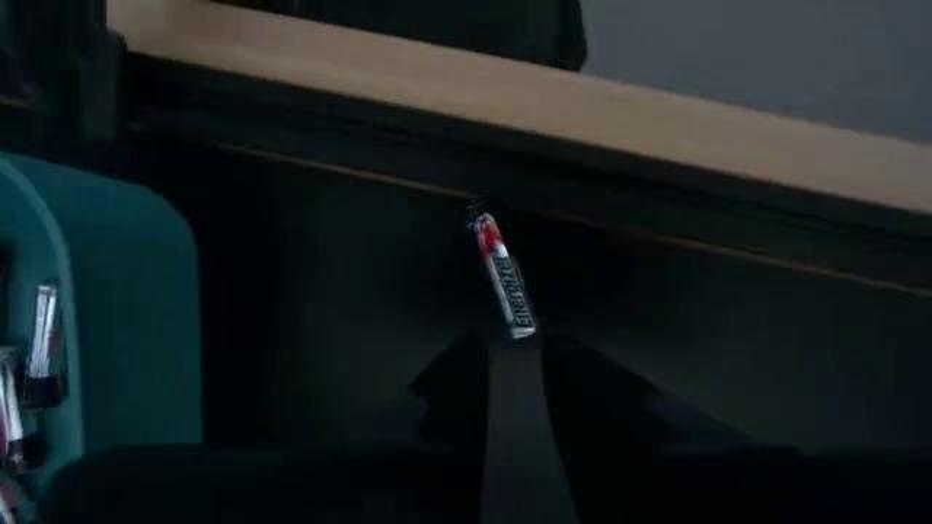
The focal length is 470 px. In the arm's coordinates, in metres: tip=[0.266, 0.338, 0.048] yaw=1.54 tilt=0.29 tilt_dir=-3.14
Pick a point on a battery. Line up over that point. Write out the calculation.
Battery: pixel (497, 256)
Where the gripper would land: (504, 322)
Offset right in the picture ~ -0.002 m
Offset up in the picture ~ 0.020 m
Picture right, in the arm's axes = (cos(yaw), sin(yaw)) = (cos(1.54), sin(1.54)) = (0.031, 1.000)
Picture up, in the arm's axes = (-sin(yaw), cos(yaw)) = (-1.000, 0.031)
Move = offset right * picture right + offset up * picture up = -0.002 * (0.031, 1.000) + 0.020 * (-1.000, 0.031) = (-0.020, -0.001) m
Target = tip + move = (0.266, 0.338) + (-0.020, -0.001) = (0.246, 0.337) m
Length of the move = sqrt((-0.020)**2 + (-0.001)**2) = 0.02002 m
Lined up before the move (within 0.02 m)? 0.02002 >= 0.02, so no
